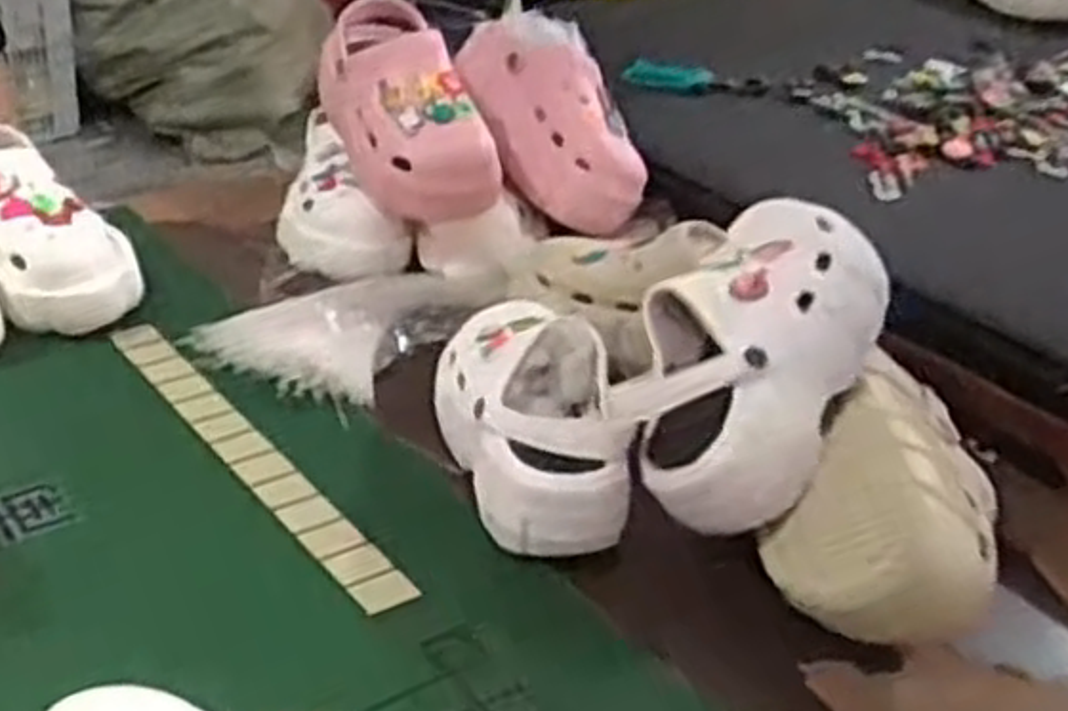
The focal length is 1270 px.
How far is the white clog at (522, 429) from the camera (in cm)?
87.9
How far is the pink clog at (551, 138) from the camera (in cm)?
117.6
